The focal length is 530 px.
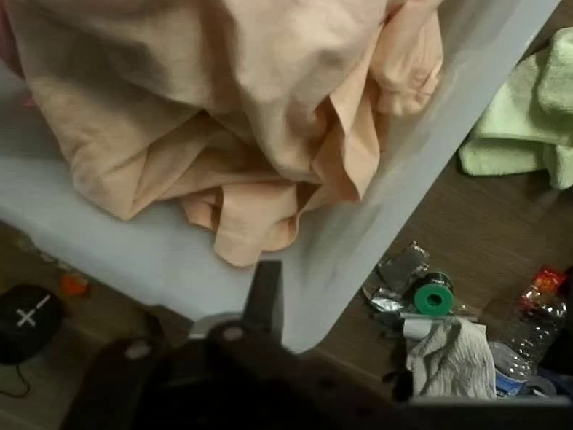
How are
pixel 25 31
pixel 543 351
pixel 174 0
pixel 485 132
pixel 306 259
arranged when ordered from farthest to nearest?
pixel 543 351, pixel 485 132, pixel 306 259, pixel 25 31, pixel 174 0

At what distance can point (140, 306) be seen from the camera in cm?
81.6

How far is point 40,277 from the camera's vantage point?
83.4cm

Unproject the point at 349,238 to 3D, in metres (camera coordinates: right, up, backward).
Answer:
(0.035, -0.013, -0.298)

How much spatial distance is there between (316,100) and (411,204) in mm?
68

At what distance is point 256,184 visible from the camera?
0.343 meters

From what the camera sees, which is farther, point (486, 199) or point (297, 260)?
point (486, 199)

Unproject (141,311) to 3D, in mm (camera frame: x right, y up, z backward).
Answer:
(-215, -144, -819)

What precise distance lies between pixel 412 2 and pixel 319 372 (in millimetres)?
204

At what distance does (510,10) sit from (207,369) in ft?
0.634

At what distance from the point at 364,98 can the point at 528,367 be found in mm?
522

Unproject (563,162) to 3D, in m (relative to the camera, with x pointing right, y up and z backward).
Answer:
(0.297, 0.056, -0.550)

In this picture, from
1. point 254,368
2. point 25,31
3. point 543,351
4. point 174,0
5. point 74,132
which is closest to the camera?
point 254,368

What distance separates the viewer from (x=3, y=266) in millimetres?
842

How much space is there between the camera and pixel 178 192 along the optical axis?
1.125 feet

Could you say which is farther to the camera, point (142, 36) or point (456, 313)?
point (456, 313)

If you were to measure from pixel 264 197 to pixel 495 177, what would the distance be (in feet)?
1.202

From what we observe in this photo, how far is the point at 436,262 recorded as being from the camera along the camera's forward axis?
669 millimetres

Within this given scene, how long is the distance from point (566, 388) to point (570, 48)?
0.436 m

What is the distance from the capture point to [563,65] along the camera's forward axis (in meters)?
0.505

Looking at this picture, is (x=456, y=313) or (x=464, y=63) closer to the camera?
(x=464, y=63)

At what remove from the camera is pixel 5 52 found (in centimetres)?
29.3

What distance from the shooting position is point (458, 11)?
11.63 inches
